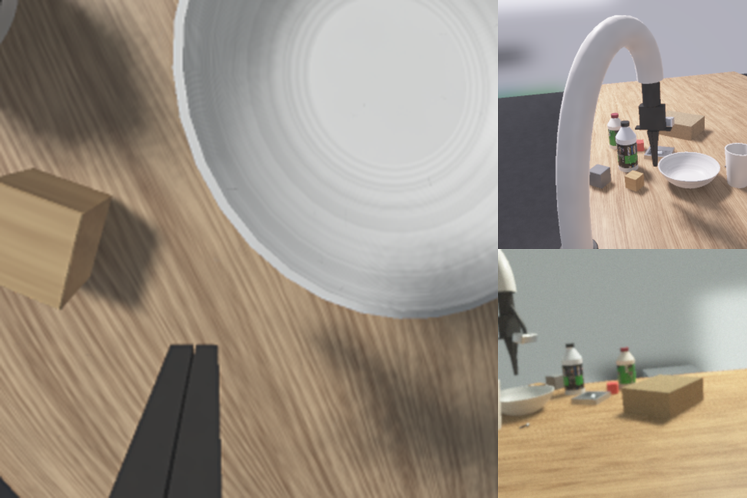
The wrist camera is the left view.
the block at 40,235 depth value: 15 centimetres.
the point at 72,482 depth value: 24 centimetres.
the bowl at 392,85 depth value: 17 centimetres.
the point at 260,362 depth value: 21 centimetres.
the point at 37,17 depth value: 16 centimetres.
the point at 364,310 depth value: 15 centimetres.
